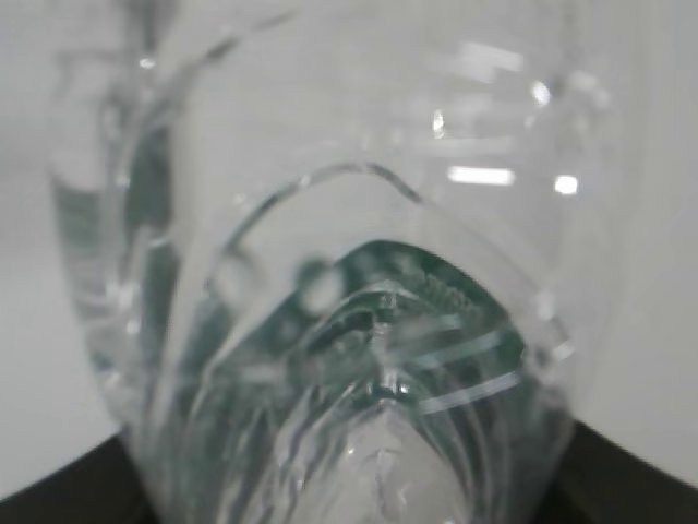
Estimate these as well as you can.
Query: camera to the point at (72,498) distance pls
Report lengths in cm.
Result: 6.4cm
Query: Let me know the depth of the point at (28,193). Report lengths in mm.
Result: 283mm
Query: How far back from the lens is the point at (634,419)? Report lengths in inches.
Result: 15.9in
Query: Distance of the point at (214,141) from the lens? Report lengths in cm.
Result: 31.6cm
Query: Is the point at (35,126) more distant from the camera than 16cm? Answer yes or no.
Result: Yes
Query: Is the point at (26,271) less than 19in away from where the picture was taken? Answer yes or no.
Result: Yes
